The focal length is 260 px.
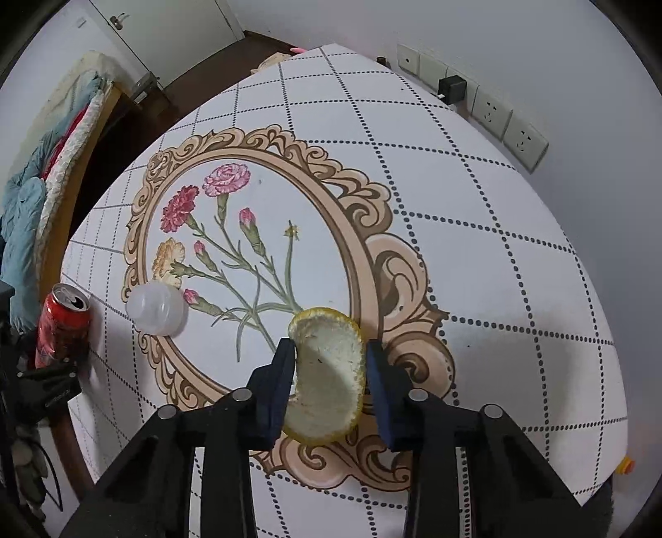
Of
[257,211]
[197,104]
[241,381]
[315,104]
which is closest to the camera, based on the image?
[241,381]

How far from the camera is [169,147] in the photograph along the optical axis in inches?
9.09

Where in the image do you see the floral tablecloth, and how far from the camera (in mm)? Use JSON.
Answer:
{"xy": [497, 248], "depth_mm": 127}

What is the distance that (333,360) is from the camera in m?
0.112

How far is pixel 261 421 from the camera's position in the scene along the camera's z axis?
2.68 inches

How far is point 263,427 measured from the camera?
6.6 centimetres

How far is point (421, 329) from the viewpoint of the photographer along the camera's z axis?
0.126 metres

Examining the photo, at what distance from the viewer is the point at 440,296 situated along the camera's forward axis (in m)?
0.128

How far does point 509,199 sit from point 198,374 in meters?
0.238

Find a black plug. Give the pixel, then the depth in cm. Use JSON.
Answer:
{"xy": [453, 89], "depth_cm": 35.4}

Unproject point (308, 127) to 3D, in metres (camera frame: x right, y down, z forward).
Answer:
(-0.018, -0.127, 0.183)

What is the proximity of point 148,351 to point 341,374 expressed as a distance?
15.8cm

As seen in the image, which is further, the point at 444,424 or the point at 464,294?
the point at 464,294

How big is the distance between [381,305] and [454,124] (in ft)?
0.512

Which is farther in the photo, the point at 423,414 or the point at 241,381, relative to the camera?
the point at 241,381

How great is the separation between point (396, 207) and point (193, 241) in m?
0.150

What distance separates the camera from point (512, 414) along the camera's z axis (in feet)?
0.329

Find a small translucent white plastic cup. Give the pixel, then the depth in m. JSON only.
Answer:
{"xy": [157, 308], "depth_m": 0.145}

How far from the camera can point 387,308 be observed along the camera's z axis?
133mm

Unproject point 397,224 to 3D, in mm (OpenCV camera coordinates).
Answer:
(40, -33, 144)
